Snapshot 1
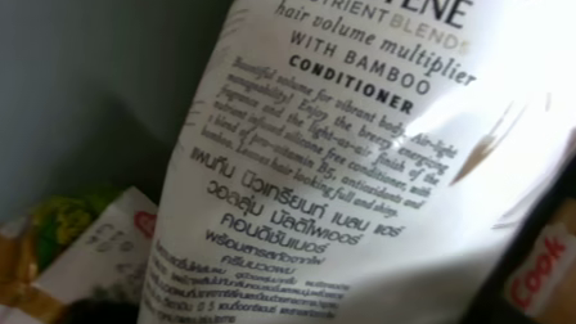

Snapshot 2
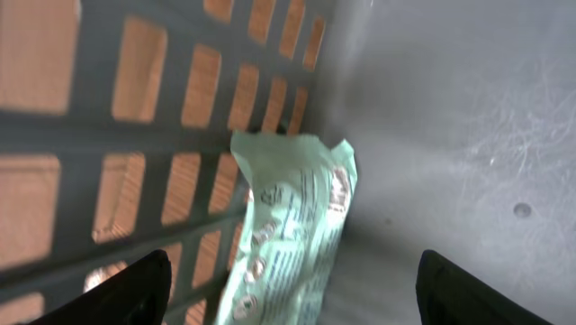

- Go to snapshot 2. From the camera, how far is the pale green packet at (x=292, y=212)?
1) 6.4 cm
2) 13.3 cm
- 2
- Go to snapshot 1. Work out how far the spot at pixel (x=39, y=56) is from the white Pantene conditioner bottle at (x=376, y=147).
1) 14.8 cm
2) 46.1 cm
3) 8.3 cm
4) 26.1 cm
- 3
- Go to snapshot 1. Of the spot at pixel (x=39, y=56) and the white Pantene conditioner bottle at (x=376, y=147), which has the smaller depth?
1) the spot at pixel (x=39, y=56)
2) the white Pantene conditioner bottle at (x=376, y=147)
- 2
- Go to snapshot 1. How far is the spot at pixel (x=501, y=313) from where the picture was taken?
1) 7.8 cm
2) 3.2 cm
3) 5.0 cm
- 1
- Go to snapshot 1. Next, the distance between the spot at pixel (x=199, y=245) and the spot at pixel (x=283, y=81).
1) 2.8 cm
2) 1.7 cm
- 1
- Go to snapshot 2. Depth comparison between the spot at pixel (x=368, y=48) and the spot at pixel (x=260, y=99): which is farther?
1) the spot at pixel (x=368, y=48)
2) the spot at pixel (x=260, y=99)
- 1
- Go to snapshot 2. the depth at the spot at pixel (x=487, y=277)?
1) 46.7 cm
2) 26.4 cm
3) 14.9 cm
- 3
